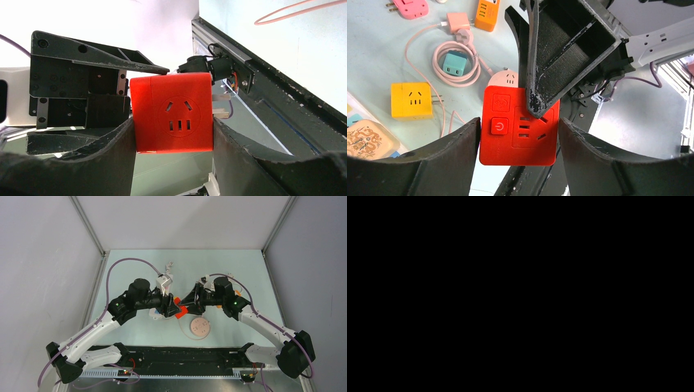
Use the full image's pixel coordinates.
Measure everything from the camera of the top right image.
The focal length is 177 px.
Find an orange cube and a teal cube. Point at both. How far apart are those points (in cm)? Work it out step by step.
Orange cube: at (487, 14), depth ≈ 42.1 cm
Teal cube: at (454, 65), depth ≈ 36.0 cm
Offset in the image plane ≈ 14.5 cm
Depth offset = 42.1 − 36.0 = 6.1 cm
Total distance = √(offset in the image plane² + depth offset²) = √(14.5² + 6.1²) = 15.7 cm
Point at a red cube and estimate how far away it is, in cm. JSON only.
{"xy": [511, 151], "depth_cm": 13.0}
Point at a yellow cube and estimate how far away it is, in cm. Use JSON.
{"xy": [411, 101], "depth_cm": 29.3}
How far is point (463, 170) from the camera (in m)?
0.10
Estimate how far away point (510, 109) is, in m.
0.13
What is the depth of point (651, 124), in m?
0.60
